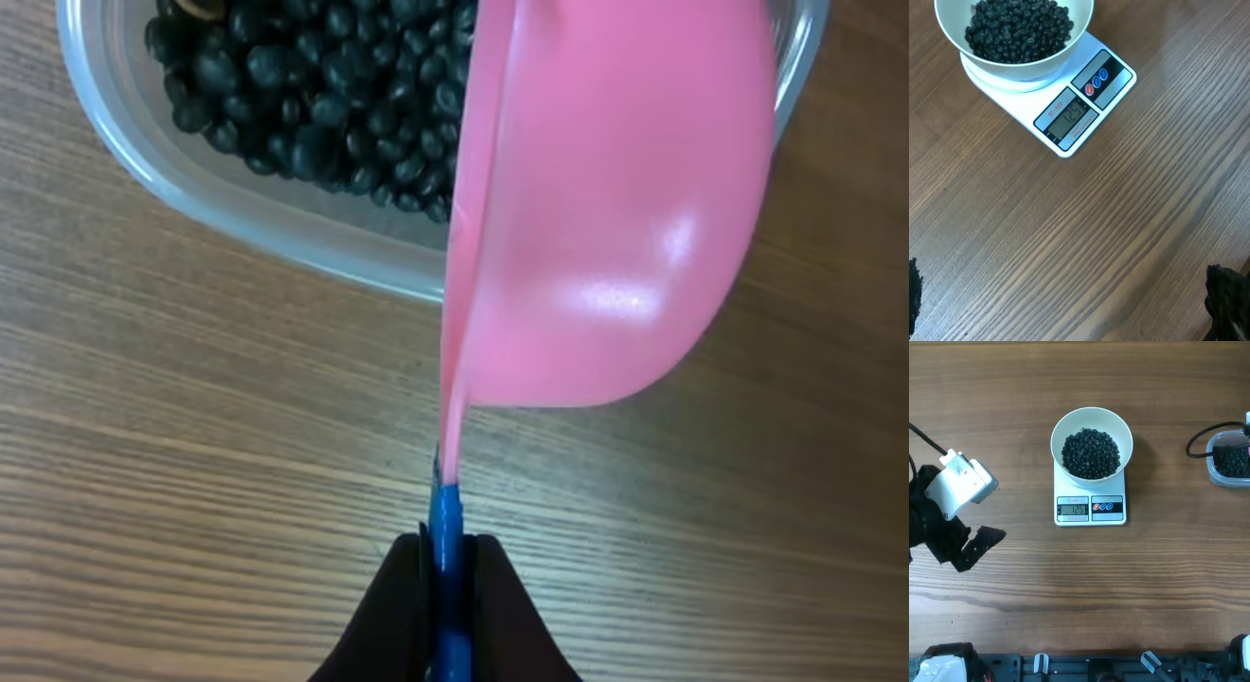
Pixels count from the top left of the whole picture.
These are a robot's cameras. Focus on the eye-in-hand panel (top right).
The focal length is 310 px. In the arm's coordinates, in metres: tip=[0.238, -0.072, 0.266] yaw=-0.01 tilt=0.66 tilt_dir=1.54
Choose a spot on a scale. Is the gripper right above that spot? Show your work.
Scale: pixel (1074, 114)
Spot straight below the gripper: (1065, 246)
Gap right in the picture ≈ 0.009 m
Gap up in the picture ≈ 0.162 m
Picture right, in the arm's axes = (cos(yaw), sin(yaw)) = (cos(-0.01), sin(-0.01)) = (1.000, -0.010)
Picture up, in the arm's axes = (-sin(yaw), cos(yaw)) = (0.010, 1.000)
Move = gap right × picture right + gap up × picture up = 0.009 × (1.000, -0.010) + 0.162 × (0.010, 1.000) = (0.011, 0.162) m
New position = tip + move = (0.238, -0.072) + (0.011, 0.162) = (0.249, 0.090) m
Distance to move = √(0.011² + 0.162²) = 0.162 m
Lined up (within 0.02 m)? 0.162 ≥ 0.02, so no
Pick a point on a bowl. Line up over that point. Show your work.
Bowl: pixel (948, 27)
Spot straight below the gripper: (1065, 246)
Gap right in the picture ≈ -0.124 m
Gap up in the picture ≈ 0.225 m
Picture right, in the arm's axes = (cos(yaw), sin(yaw)) = (cos(-0.01), sin(-0.01)) = (1.000, -0.010)
Picture up, in the arm's axes = (-sin(yaw), cos(yaw)) = (0.010, 1.000)
Move = gap right × picture right + gap up × picture up = -0.124 × (1.000, -0.010) + 0.225 × (0.010, 1.000) = (-0.122, 0.226) m
New position = tip + move = (0.238, -0.072) + (-0.122, 0.226) = (0.116, 0.154) m
Distance to move = √((-0.122)² + 0.226²) = 0.257 m
Lined up already (within 0.02 m)? 0.257 ≥ 0.02, so no
